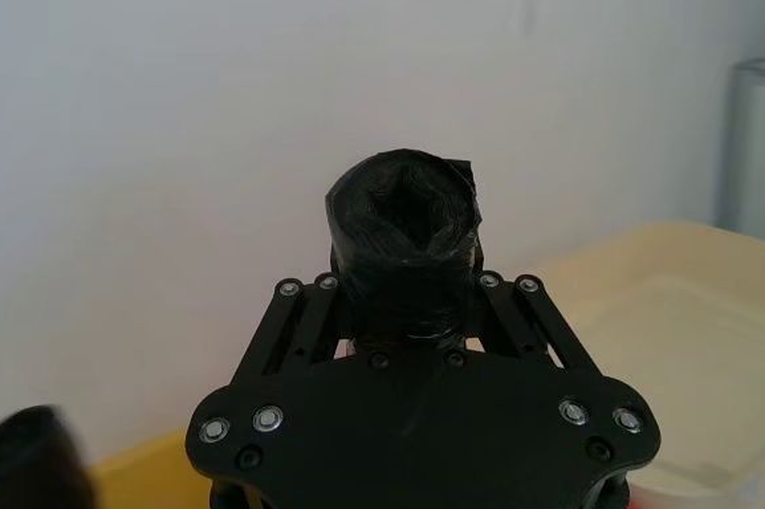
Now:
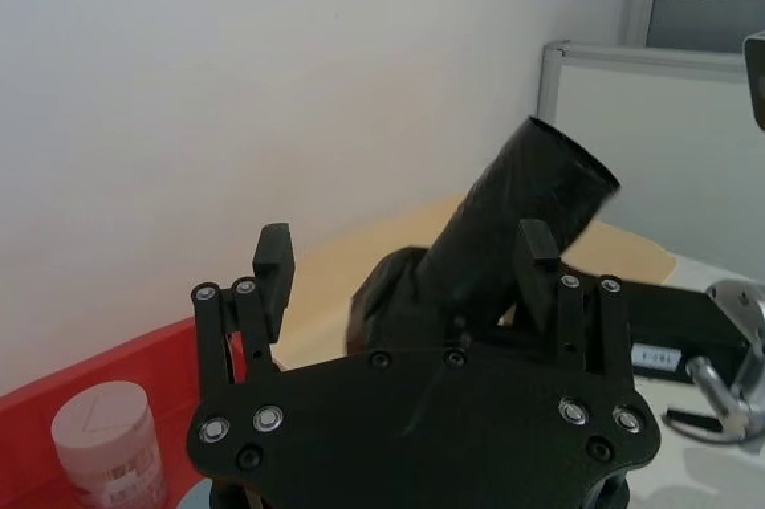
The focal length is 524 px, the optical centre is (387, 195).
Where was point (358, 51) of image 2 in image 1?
[543, 94]
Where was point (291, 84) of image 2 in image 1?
[482, 131]
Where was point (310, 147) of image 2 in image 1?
[500, 188]
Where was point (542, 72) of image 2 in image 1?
[732, 94]
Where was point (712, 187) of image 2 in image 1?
out of view
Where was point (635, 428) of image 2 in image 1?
on the gripper
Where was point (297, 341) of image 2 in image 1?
hidden
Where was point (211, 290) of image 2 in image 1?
on the gripper
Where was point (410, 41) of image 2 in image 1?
[592, 80]
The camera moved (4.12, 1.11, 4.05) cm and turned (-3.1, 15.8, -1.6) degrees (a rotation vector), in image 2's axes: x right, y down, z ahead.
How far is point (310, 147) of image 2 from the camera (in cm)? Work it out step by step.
Same point in image 1: (500, 188)
Lens distortion: small
With the camera's turn undone = (500, 188) rotated by (3.1, -15.8, 1.6) degrees = (354, 161)
Shift in x = 354 - 310 = 44 px
Pixels from centre = 354 - 387 = -33 px
Depth = (focal length * move right - pixels from centre * move ahead) / shift = (524 * 4.12 - (-33) * 4.05) / 44 = (2158.88 - (-133.65)) / 44 = 2292.53 / 44 = 52.1 cm
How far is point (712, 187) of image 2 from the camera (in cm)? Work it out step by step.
Same point in image 1: out of view, so can't triangulate
Depth by eye ≈ 69.5 cm
